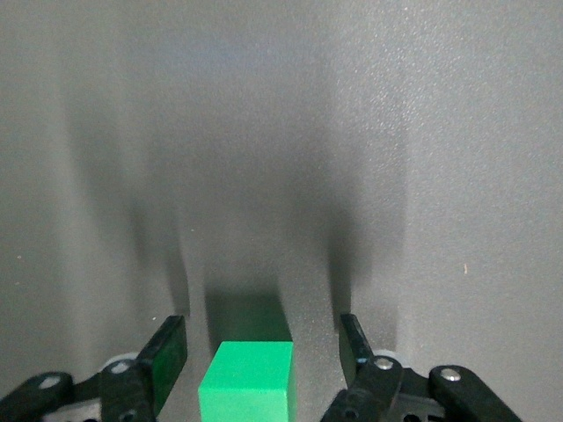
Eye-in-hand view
estimated depth of the green cube at pixel column 246, row 385: 130 mm.
sensor-to-spot at pixel column 399, row 153 distance: 142 mm.
point-to-point distance the spot at pixel column 38, row 166–the green cube at pixel column 246, row 385: 135 mm.
Euclidean distance the spot at pixel column 261, row 327 to the spot at pixel column 139, row 400: 77 mm.
true distance the spot at pixel column 522, row 243 to the spot at pixel column 432, row 184: 46 mm.
nearer to lens (the spot at pixel column 432, row 184 / the spot at pixel column 436, row 390): The spot at pixel column 436, row 390.
